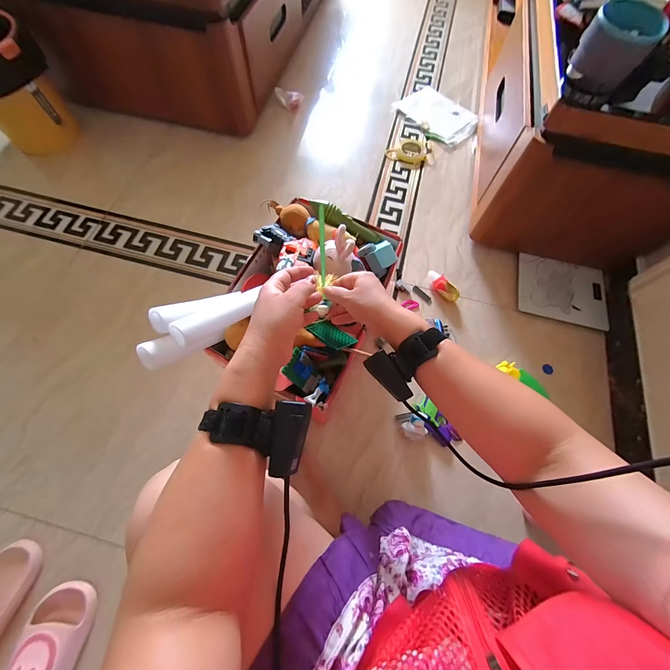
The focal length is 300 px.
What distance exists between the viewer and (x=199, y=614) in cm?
21.7

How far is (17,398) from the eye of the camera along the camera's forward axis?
0.725 meters

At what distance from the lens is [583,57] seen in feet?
1.879

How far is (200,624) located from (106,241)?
3.437ft

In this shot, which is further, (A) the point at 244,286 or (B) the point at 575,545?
(A) the point at 244,286

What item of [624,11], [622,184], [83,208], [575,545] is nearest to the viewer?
[575,545]

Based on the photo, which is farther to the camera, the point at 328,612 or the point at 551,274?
the point at 551,274

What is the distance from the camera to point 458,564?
48.3 cm

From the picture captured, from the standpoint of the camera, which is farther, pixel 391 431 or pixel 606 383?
pixel 606 383

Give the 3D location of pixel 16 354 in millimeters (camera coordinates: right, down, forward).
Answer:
(-816, 50, 766)

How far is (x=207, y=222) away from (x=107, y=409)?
0.598 metres

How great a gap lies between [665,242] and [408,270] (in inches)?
26.00

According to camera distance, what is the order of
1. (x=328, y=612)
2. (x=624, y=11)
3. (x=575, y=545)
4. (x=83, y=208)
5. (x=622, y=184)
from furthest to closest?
1. (x=83, y=208)
2. (x=622, y=184)
3. (x=624, y=11)
4. (x=328, y=612)
5. (x=575, y=545)

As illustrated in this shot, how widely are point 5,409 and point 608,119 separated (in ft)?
4.932

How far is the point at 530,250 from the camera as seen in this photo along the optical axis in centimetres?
110.8

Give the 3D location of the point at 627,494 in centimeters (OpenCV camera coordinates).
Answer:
(22.0, 12.0, 22.5)

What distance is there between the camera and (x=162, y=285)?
0.858 metres

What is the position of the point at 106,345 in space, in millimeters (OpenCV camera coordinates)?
(-586, 26, 769)

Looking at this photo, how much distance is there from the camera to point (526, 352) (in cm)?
83.2

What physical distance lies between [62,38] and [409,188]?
4.065 ft

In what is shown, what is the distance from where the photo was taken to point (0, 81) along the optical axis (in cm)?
88.0

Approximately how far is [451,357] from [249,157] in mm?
955

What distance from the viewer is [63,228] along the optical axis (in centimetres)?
92.8
